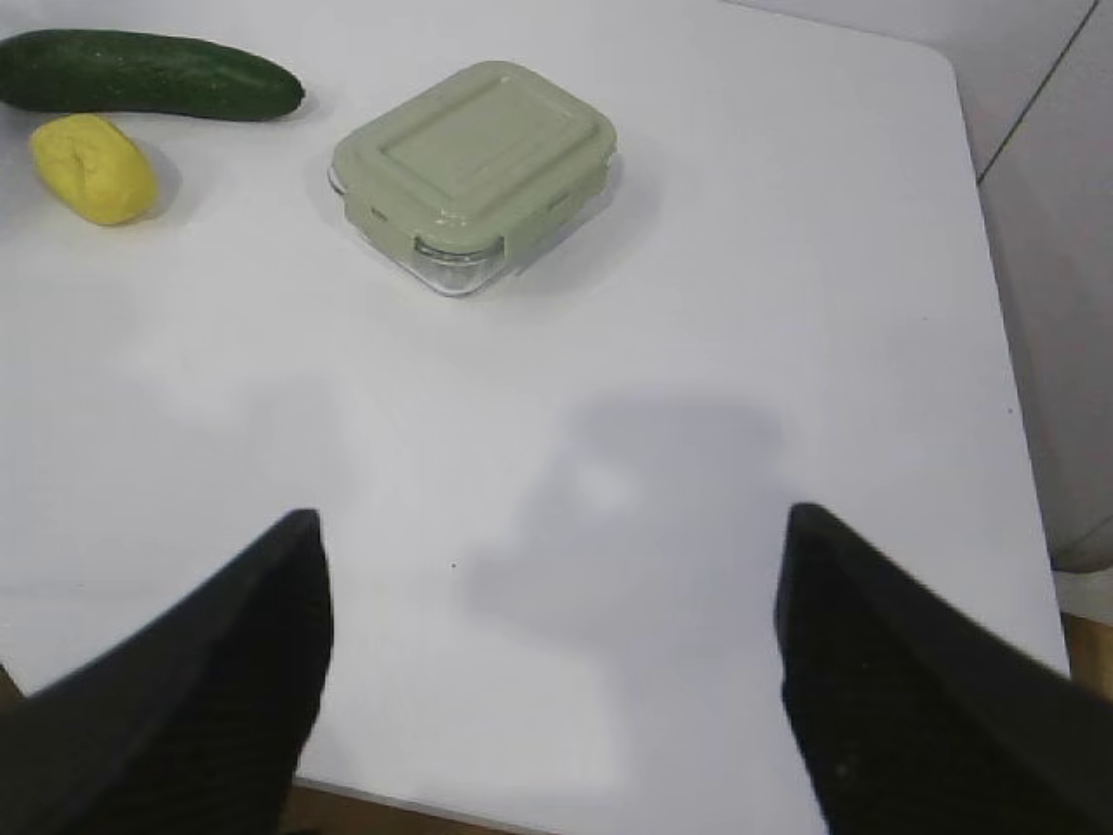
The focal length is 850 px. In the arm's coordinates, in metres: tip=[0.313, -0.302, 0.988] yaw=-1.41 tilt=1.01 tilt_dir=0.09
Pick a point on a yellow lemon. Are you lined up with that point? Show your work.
Yellow lemon: at (87, 160)
Spot straight below the gripper: (468, 799)
Gap right in the image ≈ -0.198 m
Gap up in the image ≈ 0.282 m
Image right, in the arm's axes = (cos(yaw), sin(yaw)) = (cos(-1.41), sin(-1.41)) = (0.160, -0.987)
Image up, in the arm's axes = (-sin(yaw), cos(yaw)) = (0.987, 0.160)
Move = gap right × image right + gap up × image up = -0.198 × (0.160, -0.987) + 0.282 × (0.987, 0.160) = (0.247, 0.241) m
Goal = tip + move = (0.313, -0.302) + (0.247, 0.241) = (0.560, -0.061) m
Distance to move = √(0.247² + 0.241²) = 0.345 m
Lined up (within 0.02 m)? 0.345 ≥ 0.02, so no
